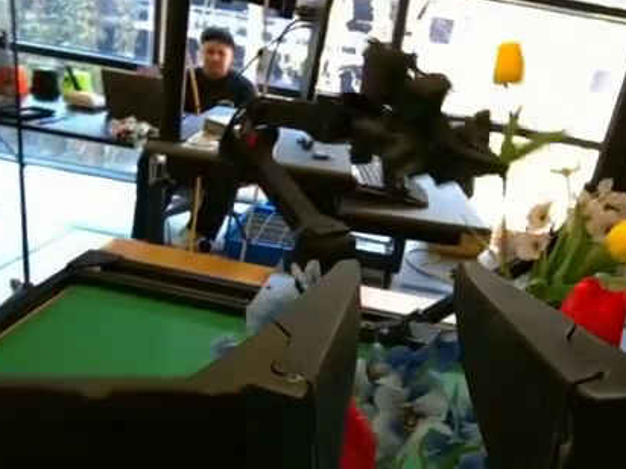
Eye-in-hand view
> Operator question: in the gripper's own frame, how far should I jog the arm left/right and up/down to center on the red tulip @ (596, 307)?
3.9 inches right / 2.7 inches down
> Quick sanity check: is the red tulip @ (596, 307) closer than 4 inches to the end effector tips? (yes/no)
No
